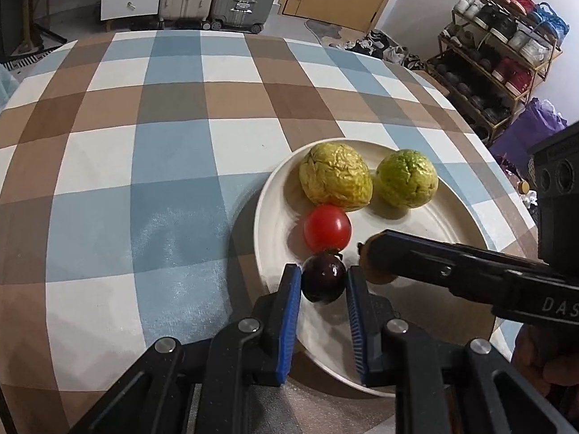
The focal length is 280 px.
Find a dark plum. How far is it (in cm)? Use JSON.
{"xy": [323, 284], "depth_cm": 12.0}
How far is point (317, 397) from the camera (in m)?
0.13
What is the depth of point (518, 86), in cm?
111.5
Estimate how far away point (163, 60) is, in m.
0.25
